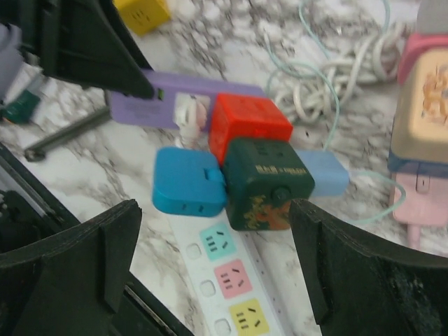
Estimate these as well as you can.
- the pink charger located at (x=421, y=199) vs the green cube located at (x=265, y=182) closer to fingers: the green cube
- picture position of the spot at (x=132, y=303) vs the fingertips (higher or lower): lower
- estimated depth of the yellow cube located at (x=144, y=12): 37.5 cm
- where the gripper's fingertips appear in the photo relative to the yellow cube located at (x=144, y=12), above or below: below
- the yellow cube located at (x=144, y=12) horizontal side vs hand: left
